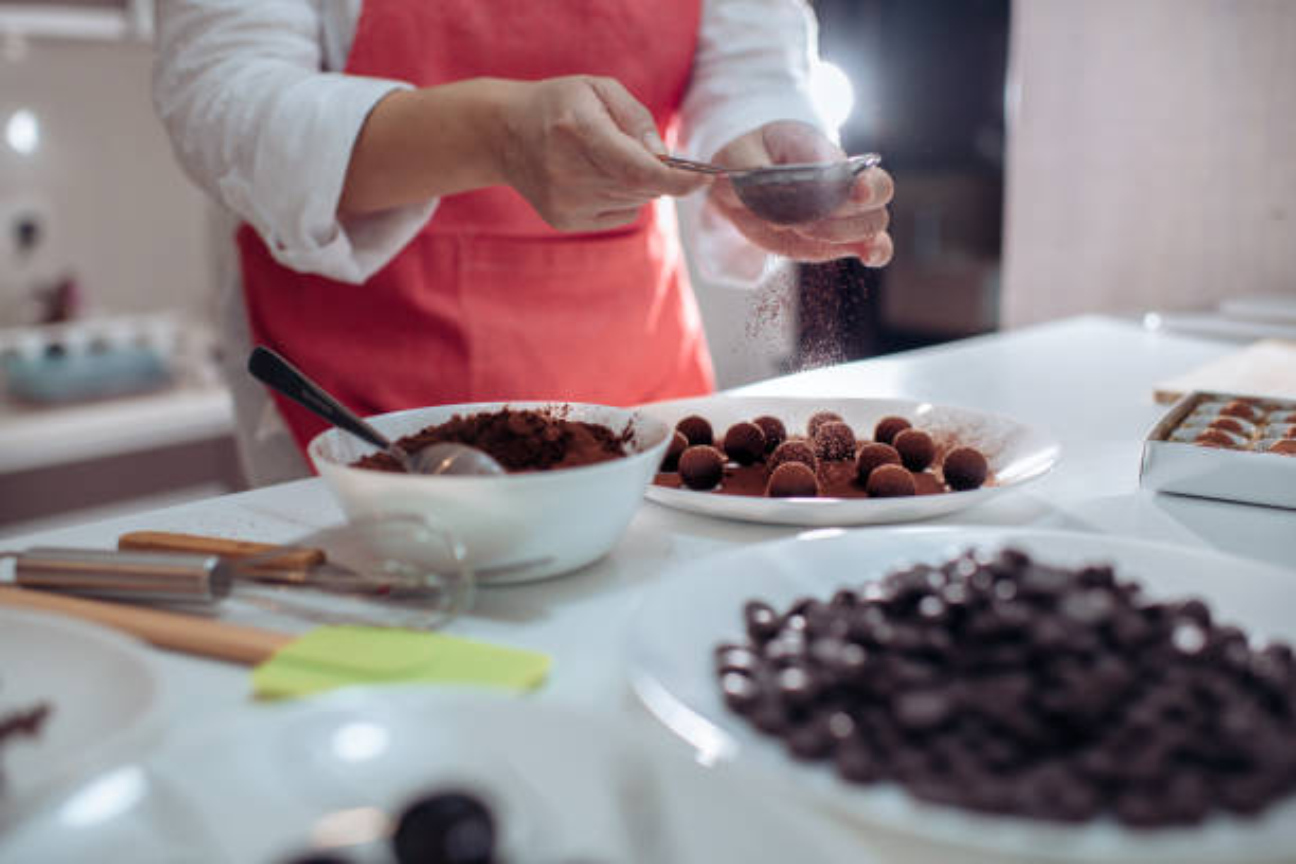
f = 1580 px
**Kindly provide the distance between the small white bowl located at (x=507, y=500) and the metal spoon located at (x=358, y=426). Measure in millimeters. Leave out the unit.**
119

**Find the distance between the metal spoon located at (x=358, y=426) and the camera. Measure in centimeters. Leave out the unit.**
82.0

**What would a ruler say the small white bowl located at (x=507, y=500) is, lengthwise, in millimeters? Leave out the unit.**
155

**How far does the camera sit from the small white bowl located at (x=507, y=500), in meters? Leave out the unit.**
0.743

